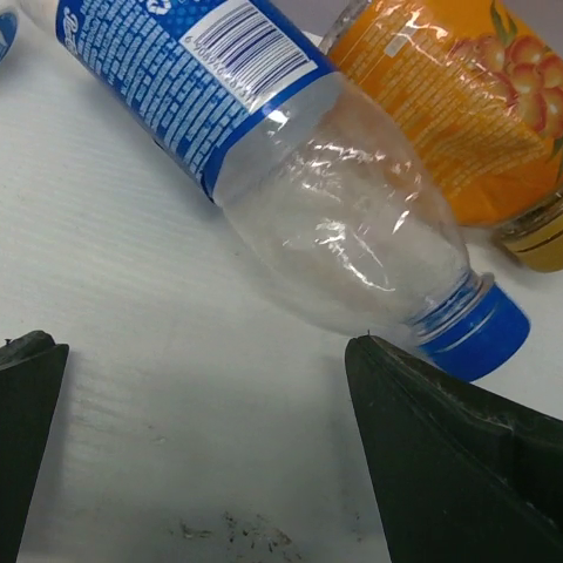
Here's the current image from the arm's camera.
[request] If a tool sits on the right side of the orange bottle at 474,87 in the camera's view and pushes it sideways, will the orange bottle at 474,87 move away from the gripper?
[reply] No.
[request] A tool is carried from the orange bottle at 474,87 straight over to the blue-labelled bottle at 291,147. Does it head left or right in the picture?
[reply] Left.
